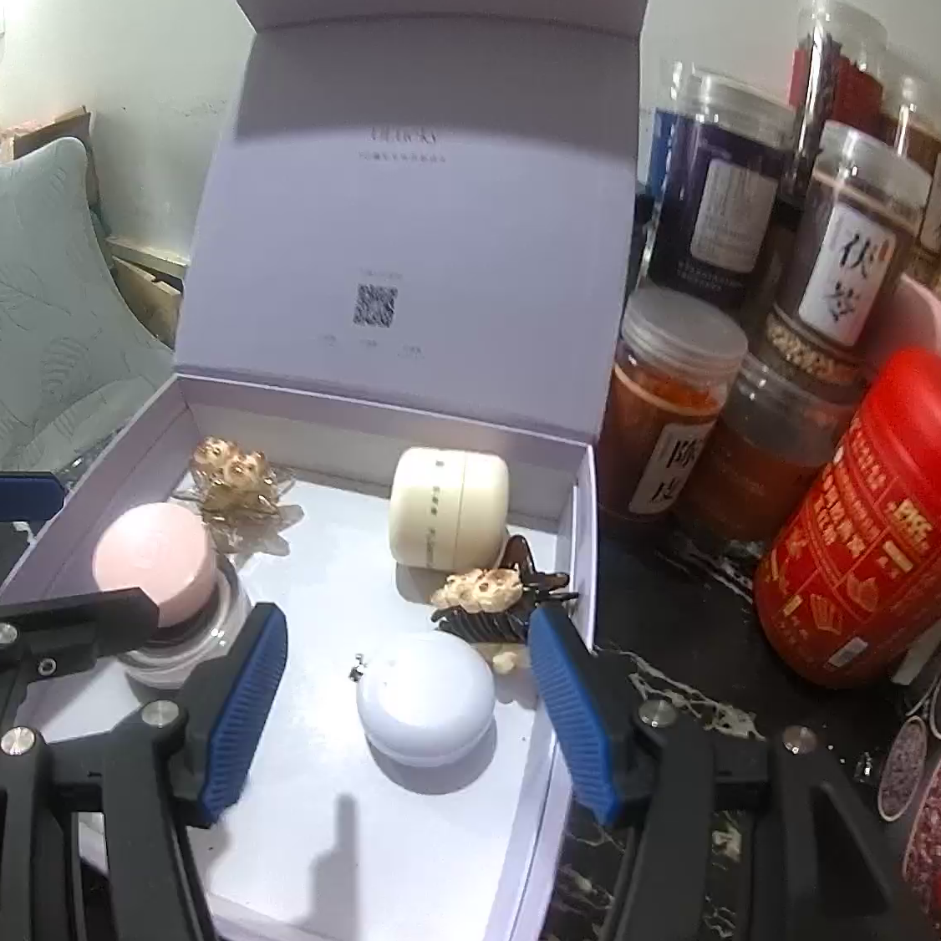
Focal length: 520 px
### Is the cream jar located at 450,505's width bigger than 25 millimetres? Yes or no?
yes

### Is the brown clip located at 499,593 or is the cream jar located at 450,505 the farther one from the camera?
the cream jar

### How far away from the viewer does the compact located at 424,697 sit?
163 millimetres

